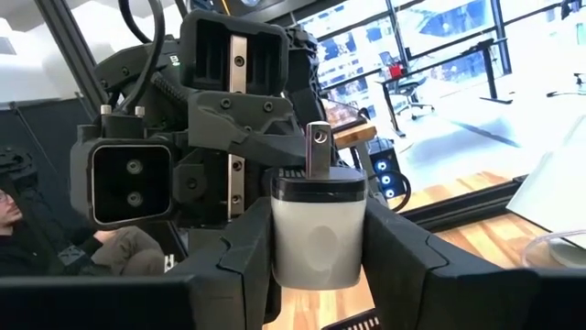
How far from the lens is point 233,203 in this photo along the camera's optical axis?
0.539 ft

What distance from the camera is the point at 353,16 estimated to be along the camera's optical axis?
3501 mm

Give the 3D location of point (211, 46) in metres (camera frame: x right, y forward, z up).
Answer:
(-0.042, 0.158, 0.061)

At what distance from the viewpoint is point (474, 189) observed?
2.035ft

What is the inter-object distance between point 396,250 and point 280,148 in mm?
75

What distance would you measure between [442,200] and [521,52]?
156.46 inches

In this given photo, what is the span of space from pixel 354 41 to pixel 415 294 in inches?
152.13

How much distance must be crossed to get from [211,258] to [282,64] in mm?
123

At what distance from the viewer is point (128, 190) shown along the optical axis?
0.15m

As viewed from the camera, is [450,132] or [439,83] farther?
[439,83]

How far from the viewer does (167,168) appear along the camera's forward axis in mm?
162

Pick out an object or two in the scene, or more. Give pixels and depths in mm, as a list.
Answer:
- white block (319,243): 92 mm

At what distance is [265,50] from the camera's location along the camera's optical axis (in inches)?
6.46

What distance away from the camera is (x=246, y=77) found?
0.523 feet

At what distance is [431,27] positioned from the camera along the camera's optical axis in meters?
3.56

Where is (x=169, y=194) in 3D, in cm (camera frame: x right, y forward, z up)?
(-6.7, 16.4, -1.8)

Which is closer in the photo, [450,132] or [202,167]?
[202,167]

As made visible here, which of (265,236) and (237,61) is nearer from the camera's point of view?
(265,236)
